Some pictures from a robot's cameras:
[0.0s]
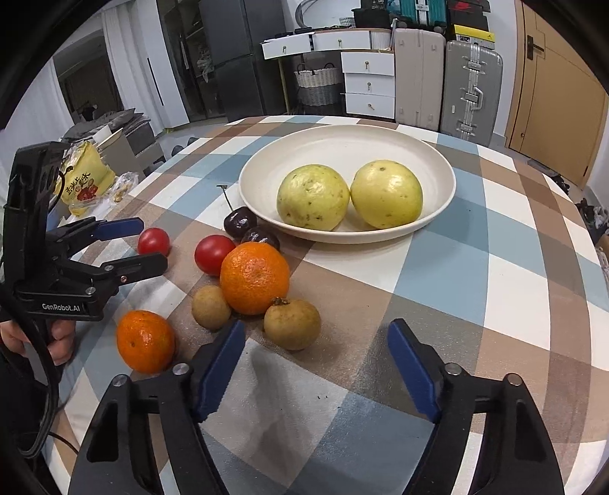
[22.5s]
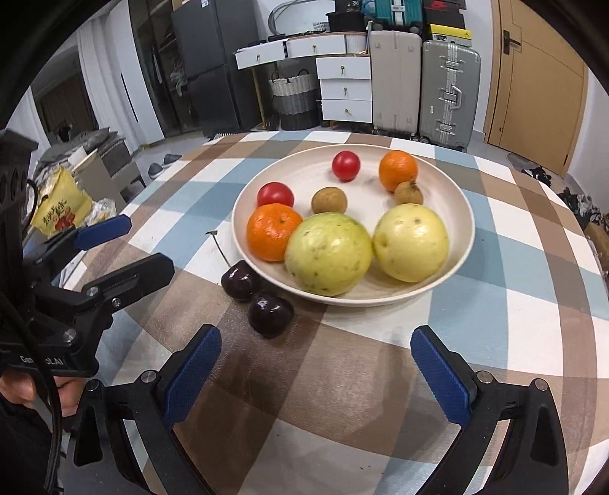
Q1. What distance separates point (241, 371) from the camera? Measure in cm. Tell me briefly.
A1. The distance from the camera to point (241, 371) is 14.5 cm.

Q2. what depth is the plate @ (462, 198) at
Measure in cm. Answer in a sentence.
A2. The z-distance from the camera to the plate @ (462, 198) is 18.8 cm.

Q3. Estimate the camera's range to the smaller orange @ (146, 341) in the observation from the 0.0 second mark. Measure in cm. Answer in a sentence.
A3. The smaller orange @ (146, 341) in the observation from the 0.0 second mark is at a depth of 11.7 cm.

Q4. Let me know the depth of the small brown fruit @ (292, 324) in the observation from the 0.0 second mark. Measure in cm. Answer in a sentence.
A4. The small brown fruit @ (292, 324) in the observation from the 0.0 second mark is at a depth of 12.6 cm.

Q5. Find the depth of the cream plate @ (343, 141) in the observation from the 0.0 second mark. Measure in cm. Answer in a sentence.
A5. The scene depth at the cream plate @ (343, 141) in the observation from the 0.0 second mark is 29.3 cm.

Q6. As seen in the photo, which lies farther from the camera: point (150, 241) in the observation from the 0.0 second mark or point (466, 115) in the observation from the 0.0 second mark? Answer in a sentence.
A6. As for point (150, 241) in the observation from the 0.0 second mark and point (466, 115) in the observation from the 0.0 second mark, the farther away is point (466, 115) in the observation from the 0.0 second mark.

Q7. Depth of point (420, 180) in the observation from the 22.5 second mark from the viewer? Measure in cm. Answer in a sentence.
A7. The z-distance from the camera to point (420, 180) in the observation from the 22.5 second mark is 23.9 cm.

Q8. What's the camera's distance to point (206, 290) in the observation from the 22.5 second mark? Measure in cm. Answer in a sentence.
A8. Seen from the camera, point (206, 290) in the observation from the 22.5 second mark lies at a depth of 19.1 cm.

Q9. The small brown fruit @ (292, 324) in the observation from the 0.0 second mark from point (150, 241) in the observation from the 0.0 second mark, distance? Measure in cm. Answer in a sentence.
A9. The distance separating the small brown fruit @ (292, 324) in the observation from the 0.0 second mark and point (150, 241) in the observation from the 0.0 second mark is roughly 17.4 cm.

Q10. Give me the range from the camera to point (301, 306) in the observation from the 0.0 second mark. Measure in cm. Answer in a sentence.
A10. From the look of it, point (301, 306) in the observation from the 0.0 second mark is 13.2 cm from the camera.

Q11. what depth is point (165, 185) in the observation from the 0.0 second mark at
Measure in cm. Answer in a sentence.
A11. Point (165, 185) in the observation from the 0.0 second mark has a depth from the camera of 32.6 cm.

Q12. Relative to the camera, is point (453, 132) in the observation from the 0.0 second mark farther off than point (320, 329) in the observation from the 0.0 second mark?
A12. yes

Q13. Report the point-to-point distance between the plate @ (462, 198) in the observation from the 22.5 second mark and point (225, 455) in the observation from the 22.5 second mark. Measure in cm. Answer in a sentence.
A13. The segment joining the plate @ (462, 198) in the observation from the 22.5 second mark and point (225, 455) in the observation from the 22.5 second mark has a length of 28.9 cm.

